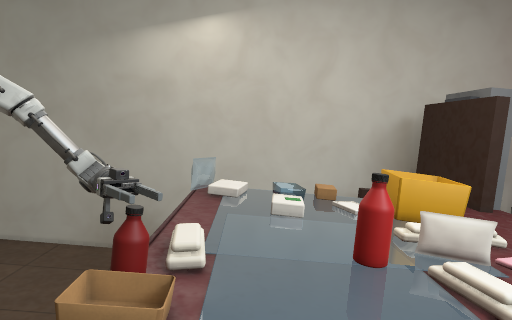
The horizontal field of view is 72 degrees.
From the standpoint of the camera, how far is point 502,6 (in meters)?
2.741

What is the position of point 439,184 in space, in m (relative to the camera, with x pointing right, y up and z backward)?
(0.739, -0.099, -1.416)

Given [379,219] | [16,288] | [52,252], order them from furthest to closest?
[52,252]
[16,288]
[379,219]

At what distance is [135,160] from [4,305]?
1.258 m

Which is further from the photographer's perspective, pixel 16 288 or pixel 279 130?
pixel 279 130

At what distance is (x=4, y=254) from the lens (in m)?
2.557

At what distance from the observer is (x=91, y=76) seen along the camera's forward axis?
2.737m

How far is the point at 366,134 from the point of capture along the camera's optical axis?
2.817 metres

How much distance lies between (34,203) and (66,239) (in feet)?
1.254

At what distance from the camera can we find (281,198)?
144.2 centimetres

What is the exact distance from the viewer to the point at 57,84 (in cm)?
273.9

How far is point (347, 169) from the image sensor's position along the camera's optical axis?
9.323ft

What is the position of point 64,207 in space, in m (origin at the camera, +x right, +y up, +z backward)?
(-1.541, -0.382, -2.831)

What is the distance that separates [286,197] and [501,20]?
2.533 m

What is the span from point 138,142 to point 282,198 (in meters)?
1.729

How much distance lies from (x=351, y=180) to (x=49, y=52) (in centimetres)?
257.2

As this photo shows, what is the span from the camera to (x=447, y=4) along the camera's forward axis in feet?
8.964

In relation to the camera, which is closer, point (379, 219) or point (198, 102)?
point (379, 219)

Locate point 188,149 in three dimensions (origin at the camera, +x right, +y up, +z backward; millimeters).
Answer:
(-538, 84, -2804)

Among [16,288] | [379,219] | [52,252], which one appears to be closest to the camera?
[379,219]

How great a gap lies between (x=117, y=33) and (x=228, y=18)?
86.3 cm

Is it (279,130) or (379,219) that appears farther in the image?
(279,130)

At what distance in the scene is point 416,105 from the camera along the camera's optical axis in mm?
2802
